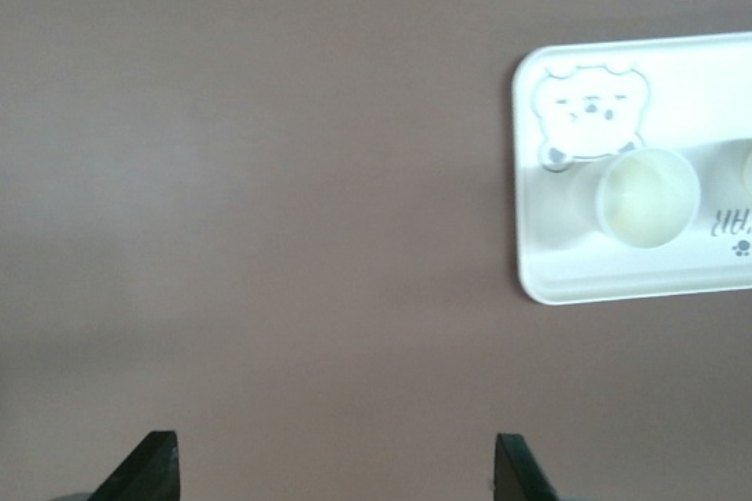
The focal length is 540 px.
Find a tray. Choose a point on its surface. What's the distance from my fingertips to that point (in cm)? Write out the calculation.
Where the fingertips would meet: at (336, 462), depth: about 16.4 cm
Tray: at (705, 97), depth: about 45.5 cm
Ahead = object depth - fingertip depth = 45.5 - 16.4 = 29.1 cm
Right of the fingertips: about 29.7 cm
Down from the fingertips: about -20.1 cm
Total distance = sqrt(ahead^2 + right^2 + down^2) = sqrt(29.1^2 + 29.7^2 + (-20.1)^2) = 46.2 cm
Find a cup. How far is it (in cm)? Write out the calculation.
Location: (640, 194)
Opposite edges: (625, 152), (649, 247)
Apparent span = sqrt((649 - 625)^2 + (247 - 152)^2) = 98 px
Actual span: about 8.0 cm
Distance = focal length * actual span / apparent span = 540 * 8.0 / 98 = 44.1 cm
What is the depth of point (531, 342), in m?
0.491
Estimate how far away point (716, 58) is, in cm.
45.0
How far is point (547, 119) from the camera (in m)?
0.455
